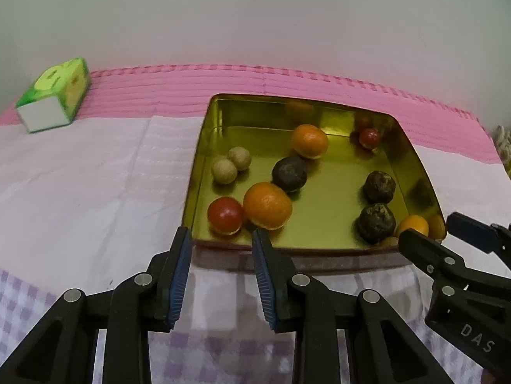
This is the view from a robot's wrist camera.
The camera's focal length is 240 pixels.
* **object width the red tomato:** 3.0 centimeters
* **shallower of the red tomato and the green tissue box:** The red tomato
